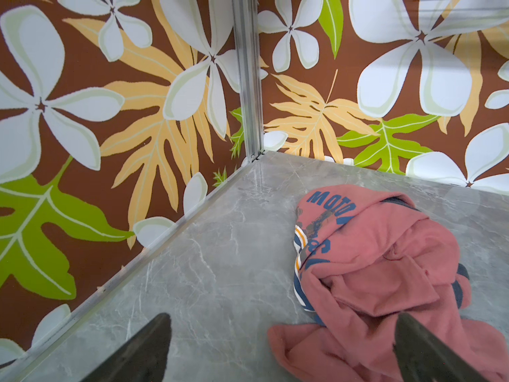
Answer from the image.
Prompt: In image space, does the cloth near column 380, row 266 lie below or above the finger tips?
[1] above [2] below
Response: [1]

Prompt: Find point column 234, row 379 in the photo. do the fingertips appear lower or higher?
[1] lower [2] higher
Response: [2]

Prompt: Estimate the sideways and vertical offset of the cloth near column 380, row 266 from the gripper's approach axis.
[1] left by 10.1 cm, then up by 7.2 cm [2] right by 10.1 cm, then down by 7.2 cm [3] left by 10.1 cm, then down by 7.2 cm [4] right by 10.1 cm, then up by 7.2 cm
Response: [2]

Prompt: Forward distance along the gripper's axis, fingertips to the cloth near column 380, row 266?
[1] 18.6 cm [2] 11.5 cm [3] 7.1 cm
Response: [2]

